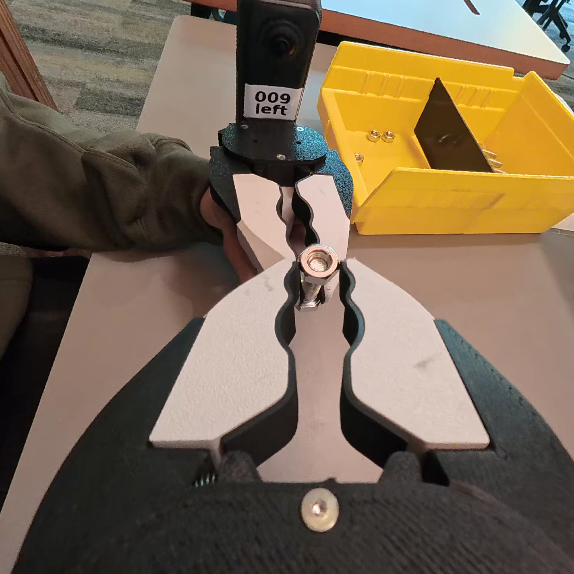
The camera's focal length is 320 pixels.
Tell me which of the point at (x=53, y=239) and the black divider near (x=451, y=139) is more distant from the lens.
black divider near (x=451, y=139)
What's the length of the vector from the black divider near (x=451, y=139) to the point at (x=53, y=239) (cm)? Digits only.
43.3
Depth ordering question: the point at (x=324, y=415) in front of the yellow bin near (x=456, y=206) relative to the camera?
yes
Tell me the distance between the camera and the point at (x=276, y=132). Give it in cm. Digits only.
23.3
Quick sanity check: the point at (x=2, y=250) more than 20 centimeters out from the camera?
yes
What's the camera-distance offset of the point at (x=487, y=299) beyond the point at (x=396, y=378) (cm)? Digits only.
25.8
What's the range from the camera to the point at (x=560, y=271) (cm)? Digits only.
36.6
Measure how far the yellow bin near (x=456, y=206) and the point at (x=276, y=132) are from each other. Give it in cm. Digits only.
20.5
